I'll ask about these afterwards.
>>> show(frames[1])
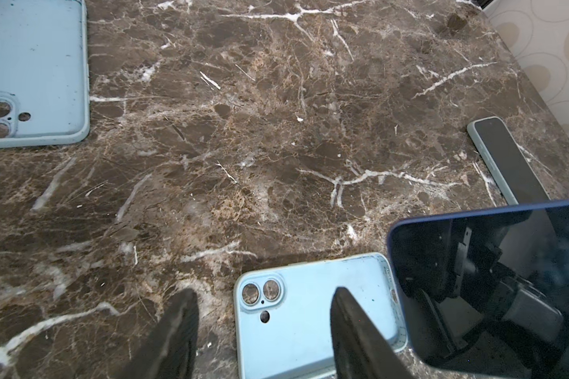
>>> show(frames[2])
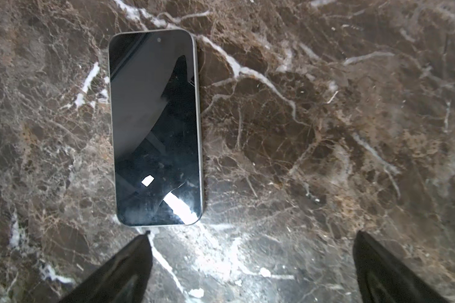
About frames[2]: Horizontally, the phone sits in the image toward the left.
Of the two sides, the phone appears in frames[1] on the right.
